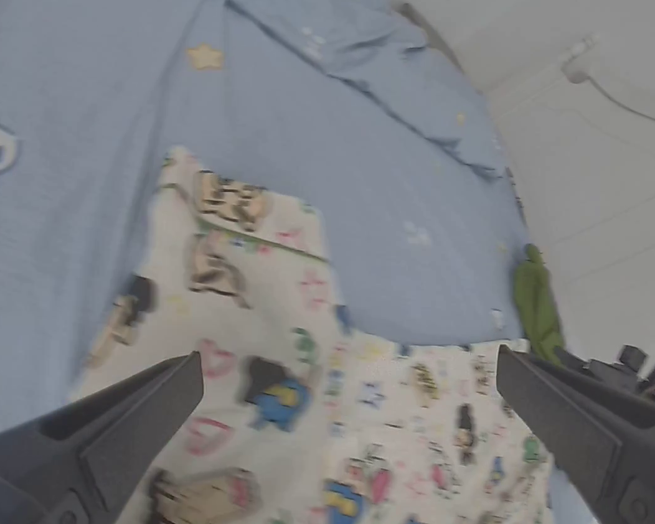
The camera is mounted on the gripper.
<question>How far back from the lens is the spot at (x=434, y=181)? No need to be exact.</question>
<answer>50 centimetres</answer>
<question>The spot at (x=248, y=99) is how far from the camera? No need to be exact.</question>
<answer>26 centimetres</answer>
<question>Check whether the distance from the camera to the spot at (x=348, y=375) is below 10 centimetres. Reply YES or NO.</question>
<answer>NO</answer>
<question>If I'm looking through this camera, how far away is the spot at (x=393, y=304)? No need to be exact.</question>
<answer>31 centimetres</answer>
